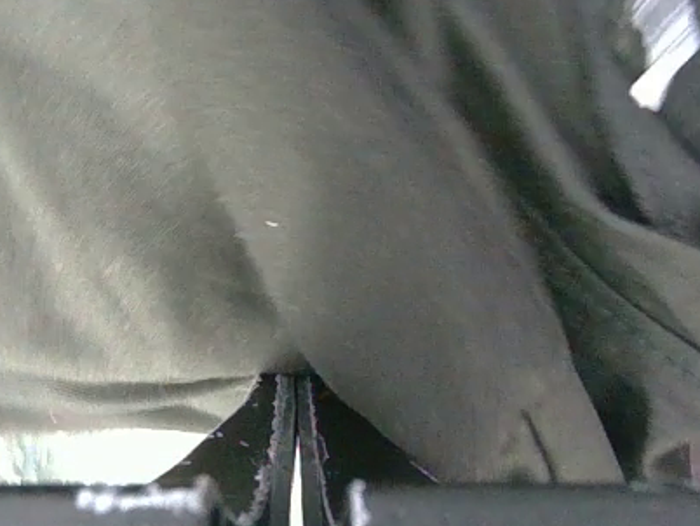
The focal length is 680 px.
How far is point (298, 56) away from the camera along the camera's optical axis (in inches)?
4.32

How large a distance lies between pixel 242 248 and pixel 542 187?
5.4cm

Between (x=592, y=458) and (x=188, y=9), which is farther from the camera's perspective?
(x=592, y=458)

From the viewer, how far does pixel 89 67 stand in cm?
12.1

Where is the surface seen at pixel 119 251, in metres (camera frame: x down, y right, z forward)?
(-0.002, -0.045, 0.130)

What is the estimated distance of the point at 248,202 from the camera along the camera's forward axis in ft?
0.400

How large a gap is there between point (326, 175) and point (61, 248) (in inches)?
2.24

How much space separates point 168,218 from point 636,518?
10.8cm

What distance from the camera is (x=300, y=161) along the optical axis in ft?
0.380

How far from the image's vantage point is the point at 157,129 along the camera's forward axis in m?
0.123

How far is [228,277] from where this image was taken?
130 millimetres

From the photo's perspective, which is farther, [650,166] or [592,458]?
[592,458]

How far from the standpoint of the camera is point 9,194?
5.23 inches

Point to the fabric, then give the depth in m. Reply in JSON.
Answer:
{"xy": [176, 131], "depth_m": 0.122}

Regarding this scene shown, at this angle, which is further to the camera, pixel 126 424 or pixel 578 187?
pixel 126 424

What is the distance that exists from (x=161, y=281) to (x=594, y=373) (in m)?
0.085

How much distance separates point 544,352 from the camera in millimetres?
126

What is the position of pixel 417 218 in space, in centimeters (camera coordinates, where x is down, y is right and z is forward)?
(-0.8, 1.1, 11.8)
